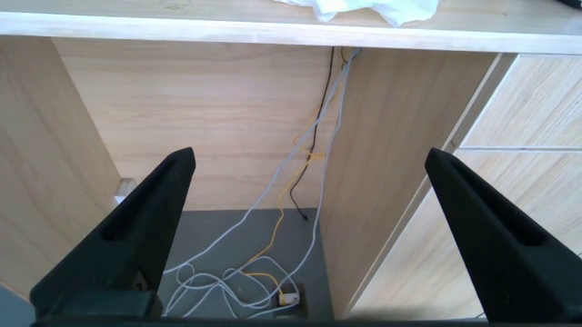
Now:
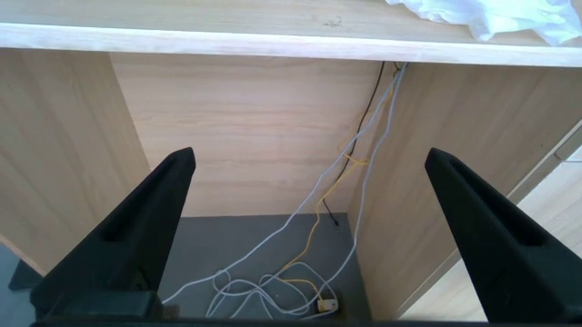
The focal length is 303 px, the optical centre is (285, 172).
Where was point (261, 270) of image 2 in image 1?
[225, 263]
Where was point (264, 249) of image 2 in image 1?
[230, 243]
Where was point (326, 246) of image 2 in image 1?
[292, 241]
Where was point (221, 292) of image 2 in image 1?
[183, 286]
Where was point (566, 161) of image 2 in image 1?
[459, 148]
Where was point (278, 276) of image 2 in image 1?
[242, 270]
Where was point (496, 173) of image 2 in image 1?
[414, 163]
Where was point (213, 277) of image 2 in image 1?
[174, 270]
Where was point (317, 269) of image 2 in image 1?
[282, 263]
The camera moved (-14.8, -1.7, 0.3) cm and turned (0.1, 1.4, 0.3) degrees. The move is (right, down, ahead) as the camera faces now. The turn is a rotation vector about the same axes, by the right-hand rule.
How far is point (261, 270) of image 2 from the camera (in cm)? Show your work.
Same point in image 1: (225, 263)
Lens distortion: small
With the camera's turn undone = (225, 263) rotated by (-0.1, -1.4, -0.3) degrees = (218, 264)
Disparity in x = 218 - 261 = -43 px
Pixels from centre = 218 - 285 = -67 px
Depth = (focal length * move right - pixels from centre * move ahead) / disparity = (303 * (-14.8) - (-67) * 0.3) / (-43) = (-4484.4 - (-20.1)) / (-43) = -4464.3 / (-43) = 103.8 cm
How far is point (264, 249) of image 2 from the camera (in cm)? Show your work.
Same point in image 1: (230, 243)
Lens distortion: small
With the camera's turn undone = (230, 243) rotated by (-0.1, -1.4, -0.3) degrees = (223, 244)
Disparity in x = 223 - 264 = -41 px
Pixels from centre = 223 - 285 = -62 px
Depth = (focal length * move right - pixels from centre * move ahead) / disparity = (303 * (-14.8) - (-62) * 0.3) / (-41) = (-4484.4 - (-18.6)) / (-41) = -4465.8 / (-41) = 108.9 cm
